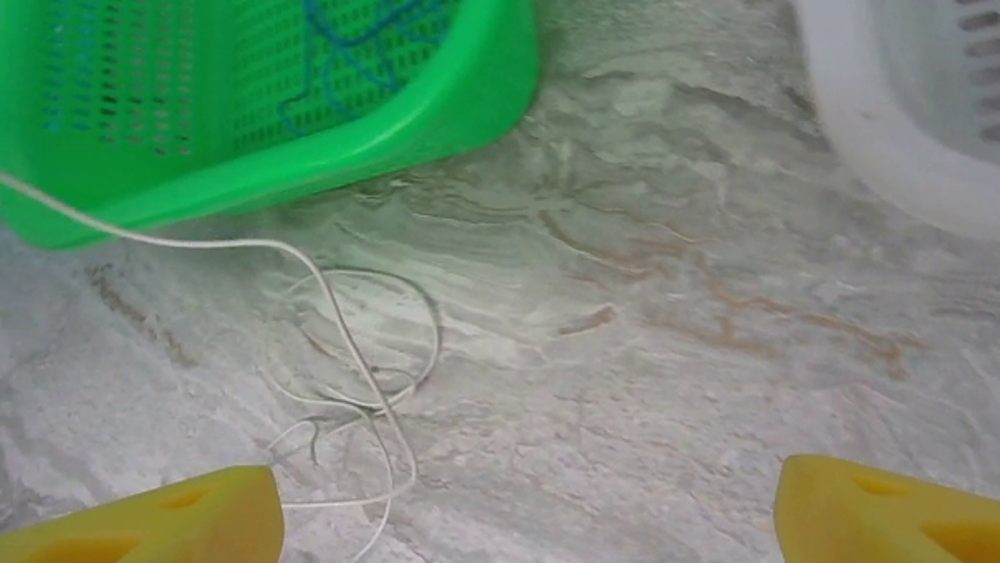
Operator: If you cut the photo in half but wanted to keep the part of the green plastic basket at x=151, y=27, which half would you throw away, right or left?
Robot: right
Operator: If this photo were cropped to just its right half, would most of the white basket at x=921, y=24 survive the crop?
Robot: yes
